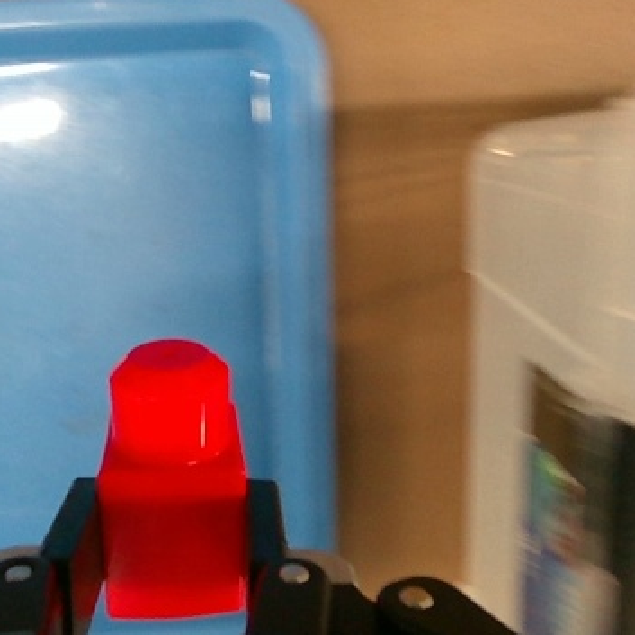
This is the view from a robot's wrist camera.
> Could you tell me the width of the small red plastic block located at [171, 474]? Tell me briefly.
I'd say 0.030 m.
> Compute the real length of the small red plastic block located at [171, 474]. Tell me briefly.
Probably 0.059 m.
